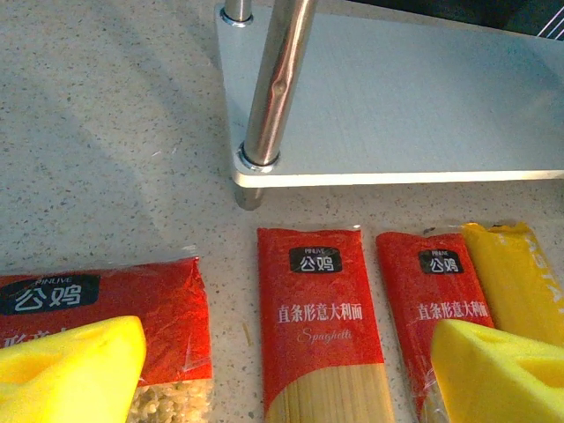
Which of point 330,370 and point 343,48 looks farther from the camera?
point 343,48

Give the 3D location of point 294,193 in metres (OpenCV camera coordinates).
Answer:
(0.012, -0.016, 0.316)

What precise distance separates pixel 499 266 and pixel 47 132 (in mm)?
406

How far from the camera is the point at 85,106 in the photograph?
31.2cm

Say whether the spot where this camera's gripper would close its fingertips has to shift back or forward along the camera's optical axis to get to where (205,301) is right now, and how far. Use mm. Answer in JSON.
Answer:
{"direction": "forward", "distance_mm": 132}

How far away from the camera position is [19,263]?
0.237 m

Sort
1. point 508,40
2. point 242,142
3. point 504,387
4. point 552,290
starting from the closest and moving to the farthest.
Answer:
point 504,387 < point 242,142 < point 552,290 < point 508,40

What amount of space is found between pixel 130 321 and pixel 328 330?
171mm

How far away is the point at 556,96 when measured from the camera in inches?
14.55

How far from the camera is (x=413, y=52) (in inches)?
13.83

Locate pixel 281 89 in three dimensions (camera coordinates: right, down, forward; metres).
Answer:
(0.000, -0.065, 0.183)

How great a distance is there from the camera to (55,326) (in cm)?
18.0

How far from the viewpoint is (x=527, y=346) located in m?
0.072

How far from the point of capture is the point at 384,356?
0.858ft

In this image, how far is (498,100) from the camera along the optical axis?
343 mm

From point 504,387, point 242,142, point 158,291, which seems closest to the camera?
point 504,387

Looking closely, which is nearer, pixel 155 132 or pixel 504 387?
pixel 504 387

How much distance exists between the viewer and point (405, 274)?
0.272 m

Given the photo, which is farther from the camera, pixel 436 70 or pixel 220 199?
pixel 436 70

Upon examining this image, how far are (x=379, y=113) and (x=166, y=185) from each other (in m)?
0.193

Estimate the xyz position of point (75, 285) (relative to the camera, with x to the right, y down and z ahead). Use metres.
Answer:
(-0.121, 0.043, 0.198)

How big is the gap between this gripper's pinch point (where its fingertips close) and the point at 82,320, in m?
0.145

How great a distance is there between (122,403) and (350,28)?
367mm

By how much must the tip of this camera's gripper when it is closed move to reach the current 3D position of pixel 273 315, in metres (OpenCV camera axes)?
(-0.007, 0.038, 0.142)

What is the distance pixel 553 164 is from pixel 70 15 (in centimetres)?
50.8

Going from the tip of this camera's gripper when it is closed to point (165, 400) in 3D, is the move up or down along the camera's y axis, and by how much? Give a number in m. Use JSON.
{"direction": "down", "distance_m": 0.068}

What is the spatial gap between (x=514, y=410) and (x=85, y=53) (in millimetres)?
417
